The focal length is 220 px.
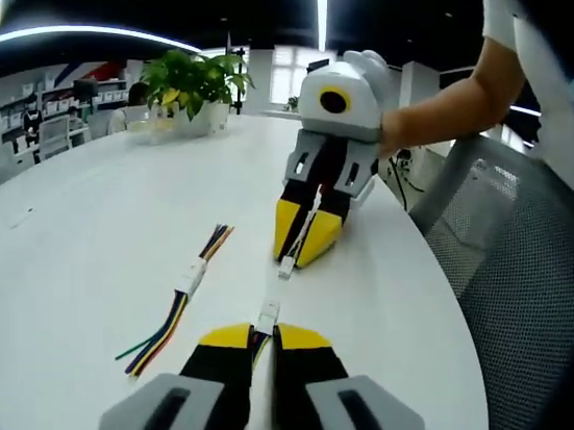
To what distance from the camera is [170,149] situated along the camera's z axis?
1.651 ft

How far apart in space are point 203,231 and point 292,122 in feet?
4.44

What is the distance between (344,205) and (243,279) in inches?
3.91

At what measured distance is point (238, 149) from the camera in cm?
53.3

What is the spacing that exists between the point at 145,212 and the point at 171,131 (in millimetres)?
481

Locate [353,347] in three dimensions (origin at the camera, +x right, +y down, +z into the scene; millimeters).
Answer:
(45, 84, 119)

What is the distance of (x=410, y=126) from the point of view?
0.25m

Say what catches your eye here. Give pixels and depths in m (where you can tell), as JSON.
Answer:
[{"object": "white table", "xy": [61, 234]}, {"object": "spare multicoloured cable", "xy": [178, 301]}, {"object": "plug", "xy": [268, 314], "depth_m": 0.130}, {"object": "socket", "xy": [289, 267], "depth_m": 0.171}]

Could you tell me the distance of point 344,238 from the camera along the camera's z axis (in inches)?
9.06

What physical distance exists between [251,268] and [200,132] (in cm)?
61.4

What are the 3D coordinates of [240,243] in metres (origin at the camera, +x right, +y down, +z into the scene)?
(-0.044, 0.026, 0.202)

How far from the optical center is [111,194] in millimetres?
257

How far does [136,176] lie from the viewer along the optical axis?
0.33 m

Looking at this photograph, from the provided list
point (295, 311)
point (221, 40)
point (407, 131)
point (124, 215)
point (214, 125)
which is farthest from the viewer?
point (221, 40)

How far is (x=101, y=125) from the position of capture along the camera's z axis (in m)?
1.43

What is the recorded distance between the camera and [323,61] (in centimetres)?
252.4

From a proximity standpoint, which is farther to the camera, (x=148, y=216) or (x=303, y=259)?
(x=148, y=216)

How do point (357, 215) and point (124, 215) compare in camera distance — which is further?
point (357, 215)
